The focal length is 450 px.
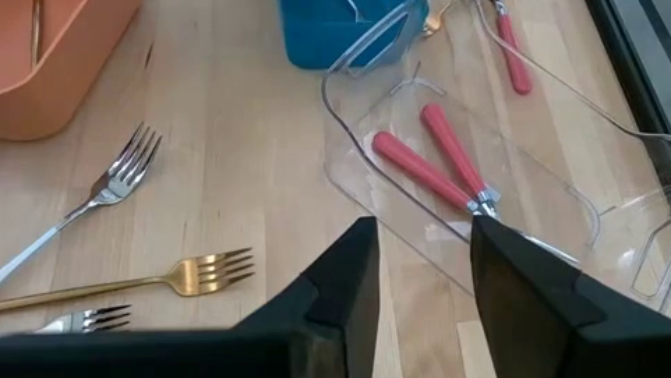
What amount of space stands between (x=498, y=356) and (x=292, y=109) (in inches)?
13.31

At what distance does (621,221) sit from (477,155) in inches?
5.74

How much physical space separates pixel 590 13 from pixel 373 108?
1.035 feet

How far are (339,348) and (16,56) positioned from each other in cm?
44.0

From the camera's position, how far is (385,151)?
15.32 inches

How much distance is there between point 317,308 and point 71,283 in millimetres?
317

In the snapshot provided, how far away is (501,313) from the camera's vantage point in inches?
3.29

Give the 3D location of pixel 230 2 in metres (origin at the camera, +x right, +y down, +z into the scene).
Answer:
(-0.101, -0.182, 0.444)

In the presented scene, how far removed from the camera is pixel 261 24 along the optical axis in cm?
43.6

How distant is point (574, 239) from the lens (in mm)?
382

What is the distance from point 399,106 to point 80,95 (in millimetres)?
262

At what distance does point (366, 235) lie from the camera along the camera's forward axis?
0.307 ft

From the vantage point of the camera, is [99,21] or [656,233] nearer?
[99,21]

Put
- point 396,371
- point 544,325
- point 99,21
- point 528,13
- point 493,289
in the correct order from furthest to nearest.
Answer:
1. point 528,13
2. point 99,21
3. point 396,371
4. point 493,289
5. point 544,325

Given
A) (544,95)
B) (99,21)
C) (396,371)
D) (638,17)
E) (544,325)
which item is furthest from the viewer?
(638,17)

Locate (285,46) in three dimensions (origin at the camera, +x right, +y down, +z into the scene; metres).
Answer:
(-0.044, -0.125, 0.399)

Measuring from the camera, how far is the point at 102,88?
1.272 feet

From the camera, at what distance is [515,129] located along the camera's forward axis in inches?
16.64

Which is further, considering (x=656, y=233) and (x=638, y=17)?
(x=638, y=17)

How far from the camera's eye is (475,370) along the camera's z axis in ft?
1.08

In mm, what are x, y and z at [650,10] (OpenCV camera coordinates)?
(1411, -799, 1867)

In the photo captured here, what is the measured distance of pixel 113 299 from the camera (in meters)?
0.32

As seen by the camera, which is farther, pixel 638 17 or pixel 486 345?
pixel 638 17
